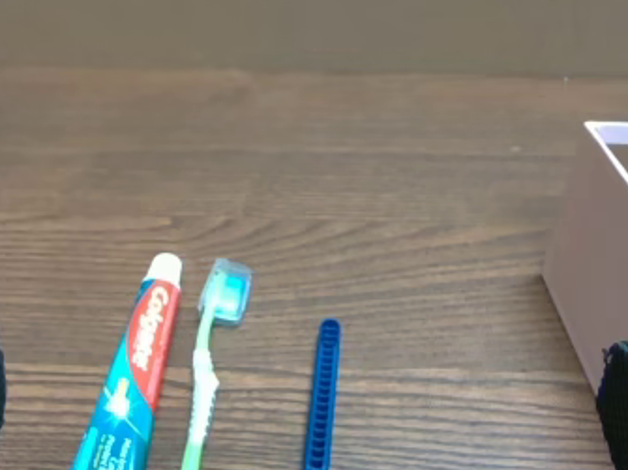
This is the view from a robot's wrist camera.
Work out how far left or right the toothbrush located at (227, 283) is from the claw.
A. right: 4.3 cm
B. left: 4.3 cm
B

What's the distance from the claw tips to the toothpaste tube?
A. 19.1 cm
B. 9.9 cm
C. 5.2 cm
A

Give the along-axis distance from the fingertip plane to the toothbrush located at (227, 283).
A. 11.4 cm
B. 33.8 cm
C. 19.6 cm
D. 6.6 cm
C

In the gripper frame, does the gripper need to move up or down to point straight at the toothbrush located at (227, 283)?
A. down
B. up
A

